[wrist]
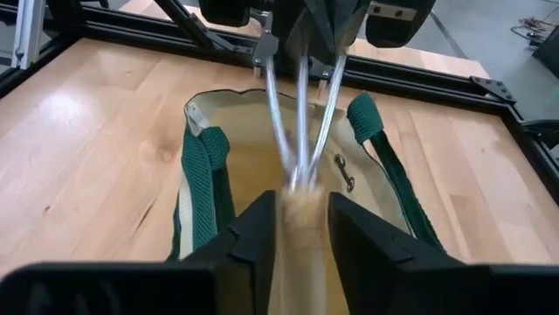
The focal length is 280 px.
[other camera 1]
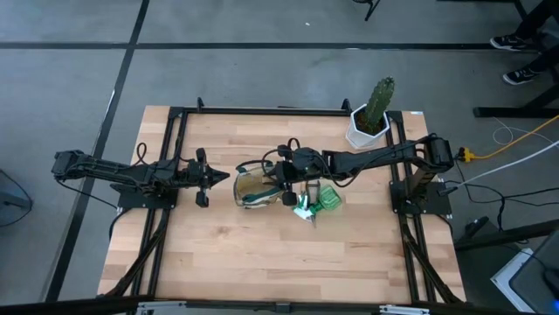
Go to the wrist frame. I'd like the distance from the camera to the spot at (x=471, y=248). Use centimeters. That's 29.8 centimetres.
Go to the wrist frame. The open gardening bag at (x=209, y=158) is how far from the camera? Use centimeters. The depth is 15.2 centimetres.
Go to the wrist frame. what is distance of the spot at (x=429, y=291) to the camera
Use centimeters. Roughly 4.7 centimetres.
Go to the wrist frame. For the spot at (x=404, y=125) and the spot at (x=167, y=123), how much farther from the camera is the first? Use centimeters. Something like 6.7 centimetres.
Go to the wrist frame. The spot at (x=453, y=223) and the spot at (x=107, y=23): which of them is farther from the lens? Looks like the spot at (x=107, y=23).
